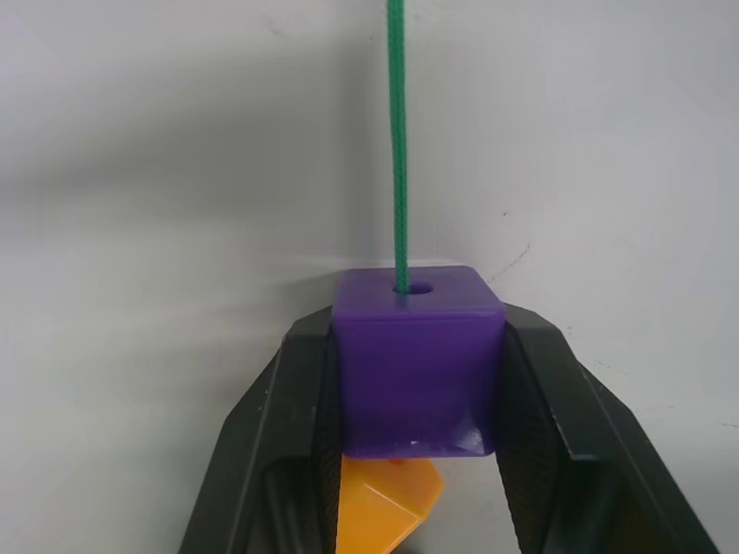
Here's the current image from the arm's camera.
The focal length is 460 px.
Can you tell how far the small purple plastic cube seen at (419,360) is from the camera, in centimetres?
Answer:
Maybe 7.6 centimetres.
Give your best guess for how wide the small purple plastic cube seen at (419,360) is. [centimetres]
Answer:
Close to 2.7 centimetres.
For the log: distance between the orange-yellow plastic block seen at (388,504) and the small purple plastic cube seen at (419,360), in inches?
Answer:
Roughly 1.6 inches in a straight line.
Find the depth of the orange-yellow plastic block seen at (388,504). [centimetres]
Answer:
It's 9.5 centimetres away.
